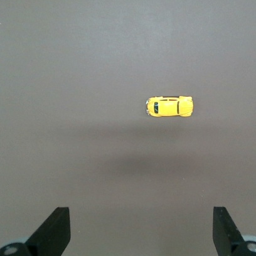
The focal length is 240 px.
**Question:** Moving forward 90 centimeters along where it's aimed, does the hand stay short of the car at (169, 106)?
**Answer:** nope

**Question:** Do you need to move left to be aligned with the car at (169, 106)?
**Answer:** nope

